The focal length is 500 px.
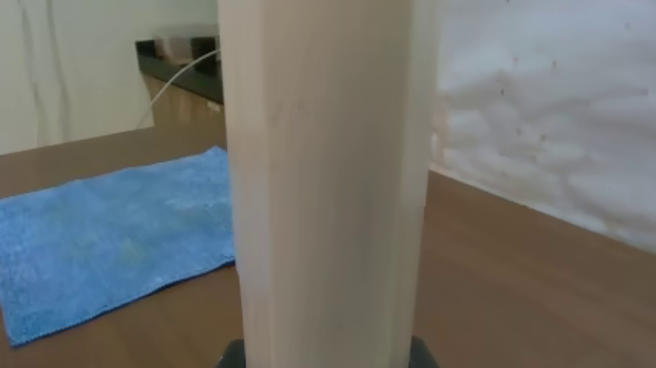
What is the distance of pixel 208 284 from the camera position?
43.1 cm

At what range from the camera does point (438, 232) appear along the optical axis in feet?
1.671

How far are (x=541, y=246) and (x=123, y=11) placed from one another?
1.440m

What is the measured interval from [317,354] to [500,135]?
1.801 feet

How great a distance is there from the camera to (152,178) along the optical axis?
2.133ft

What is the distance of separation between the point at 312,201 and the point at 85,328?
379 mm

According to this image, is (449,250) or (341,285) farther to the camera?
(449,250)

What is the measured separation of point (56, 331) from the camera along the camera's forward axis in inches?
14.68

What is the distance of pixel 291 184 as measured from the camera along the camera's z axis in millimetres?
61

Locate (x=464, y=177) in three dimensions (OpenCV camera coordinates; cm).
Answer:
(17.0, -0.8, 62.9)

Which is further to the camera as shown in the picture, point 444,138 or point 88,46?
point 88,46

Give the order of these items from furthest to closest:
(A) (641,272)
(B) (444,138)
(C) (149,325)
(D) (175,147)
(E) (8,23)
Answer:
(E) (8,23) → (D) (175,147) → (B) (444,138) → (A) (641,272) → (C) (149,325)

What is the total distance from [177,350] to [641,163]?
42.9 cm

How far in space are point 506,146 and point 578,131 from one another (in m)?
0.086

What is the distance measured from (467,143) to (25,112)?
1.307 m

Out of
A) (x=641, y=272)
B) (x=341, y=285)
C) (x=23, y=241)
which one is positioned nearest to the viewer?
(x=341, y=285)

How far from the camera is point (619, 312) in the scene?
38.6 cm

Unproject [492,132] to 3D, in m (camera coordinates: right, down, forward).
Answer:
(0.189, -0.059, 0.583)

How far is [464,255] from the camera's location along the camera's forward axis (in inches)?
18.39

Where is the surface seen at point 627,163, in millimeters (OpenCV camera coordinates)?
(278, -19, 469)

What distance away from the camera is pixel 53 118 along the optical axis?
1464mm

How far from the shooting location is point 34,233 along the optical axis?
51.7cm

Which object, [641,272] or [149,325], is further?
[641,272]
